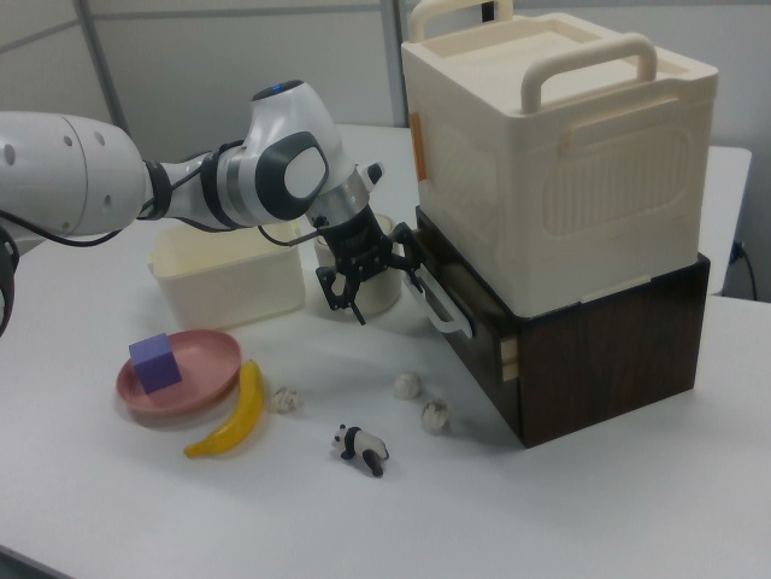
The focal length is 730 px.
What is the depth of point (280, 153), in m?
0.812
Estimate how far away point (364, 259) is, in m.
0.992
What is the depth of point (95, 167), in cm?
62.4
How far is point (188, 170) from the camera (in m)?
0.863
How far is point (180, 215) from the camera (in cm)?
86.2
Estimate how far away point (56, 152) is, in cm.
60.0
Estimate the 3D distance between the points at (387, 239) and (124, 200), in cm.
41.1
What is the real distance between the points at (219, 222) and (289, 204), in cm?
10.5
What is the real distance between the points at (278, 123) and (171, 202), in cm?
15.2
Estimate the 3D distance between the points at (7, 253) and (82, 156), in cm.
10.7
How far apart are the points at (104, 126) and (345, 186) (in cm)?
32.5
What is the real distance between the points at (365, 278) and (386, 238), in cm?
6.2
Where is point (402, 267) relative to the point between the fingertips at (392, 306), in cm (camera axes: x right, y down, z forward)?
1.5, -5.6, -3.7
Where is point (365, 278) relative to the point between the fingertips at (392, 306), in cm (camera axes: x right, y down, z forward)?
-3.7, -4.1, -4.3
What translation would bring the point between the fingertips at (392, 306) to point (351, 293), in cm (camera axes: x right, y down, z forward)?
-5.7, -1.9, -4.0
